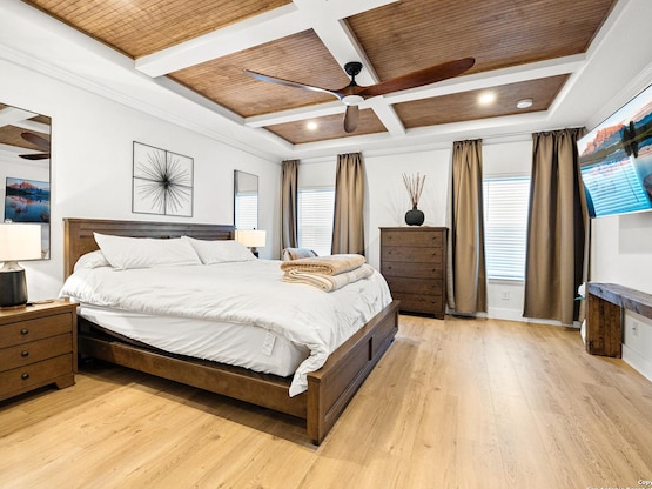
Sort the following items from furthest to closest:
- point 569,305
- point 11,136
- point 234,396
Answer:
point 569,305, point 11,136, point 234,396

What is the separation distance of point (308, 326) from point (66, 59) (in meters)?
2.93

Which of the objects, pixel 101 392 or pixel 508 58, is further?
pixel 508 58

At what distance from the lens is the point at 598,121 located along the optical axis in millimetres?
3940

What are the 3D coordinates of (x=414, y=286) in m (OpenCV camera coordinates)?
(1.28, 0.61, 4.85)

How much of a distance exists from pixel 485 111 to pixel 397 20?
7.71ft

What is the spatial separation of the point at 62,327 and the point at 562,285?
5393 mm

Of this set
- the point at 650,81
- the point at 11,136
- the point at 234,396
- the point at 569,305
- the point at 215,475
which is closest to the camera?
the point at 215,475

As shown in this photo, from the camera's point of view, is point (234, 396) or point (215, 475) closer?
point (215, 475)

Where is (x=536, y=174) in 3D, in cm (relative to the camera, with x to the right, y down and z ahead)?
(281, -94, 451)

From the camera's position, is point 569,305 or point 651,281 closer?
point 651,281

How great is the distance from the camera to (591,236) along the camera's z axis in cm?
420

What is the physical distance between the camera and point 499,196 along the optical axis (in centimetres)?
484

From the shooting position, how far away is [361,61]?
2.74 m

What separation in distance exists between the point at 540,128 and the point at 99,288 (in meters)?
5.34

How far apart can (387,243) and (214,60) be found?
10.8ft

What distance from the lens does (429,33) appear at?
2.55 m

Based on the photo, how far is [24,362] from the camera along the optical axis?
213 cm

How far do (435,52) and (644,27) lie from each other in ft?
4.37

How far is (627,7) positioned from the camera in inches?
81.9

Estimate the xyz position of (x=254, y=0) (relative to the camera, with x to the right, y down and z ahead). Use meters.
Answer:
(-0.49, -1.63, 2.16)

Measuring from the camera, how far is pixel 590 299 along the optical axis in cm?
341

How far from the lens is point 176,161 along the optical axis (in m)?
3.94
